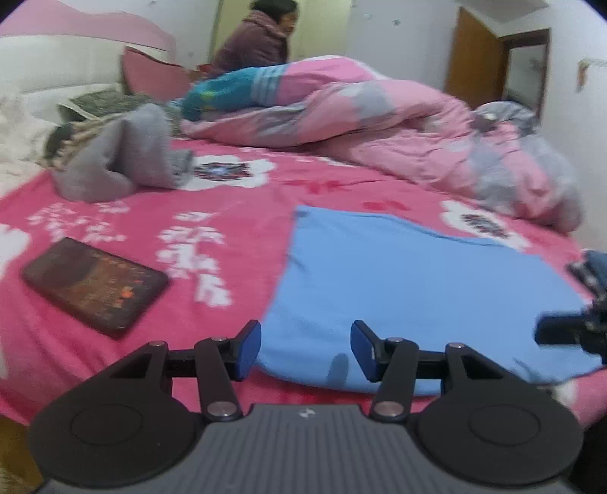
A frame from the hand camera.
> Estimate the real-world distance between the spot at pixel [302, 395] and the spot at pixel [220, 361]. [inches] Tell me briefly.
Around 3.6 inches.
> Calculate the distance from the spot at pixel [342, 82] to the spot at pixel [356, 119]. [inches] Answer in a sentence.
My estimate is 6.0 inches.
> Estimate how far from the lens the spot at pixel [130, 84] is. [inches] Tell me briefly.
About 31.3 inches from the camera.
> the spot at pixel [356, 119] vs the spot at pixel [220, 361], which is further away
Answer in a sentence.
That's the spot at pixel [356, 119].
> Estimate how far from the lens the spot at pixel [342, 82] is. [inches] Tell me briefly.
Somewhere near 29.3 inches.
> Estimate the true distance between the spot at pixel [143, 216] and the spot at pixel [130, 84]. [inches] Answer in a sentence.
I'd say 36.6 inches.
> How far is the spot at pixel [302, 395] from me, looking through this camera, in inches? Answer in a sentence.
It's 6.3 inches away.
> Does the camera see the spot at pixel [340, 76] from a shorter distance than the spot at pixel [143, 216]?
no
